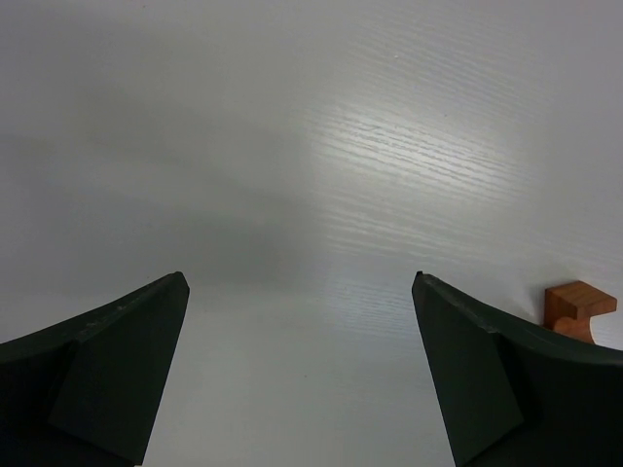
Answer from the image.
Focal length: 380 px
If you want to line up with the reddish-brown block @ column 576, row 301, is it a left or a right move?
Right!
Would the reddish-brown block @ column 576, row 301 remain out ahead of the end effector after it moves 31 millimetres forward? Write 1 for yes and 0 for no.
1
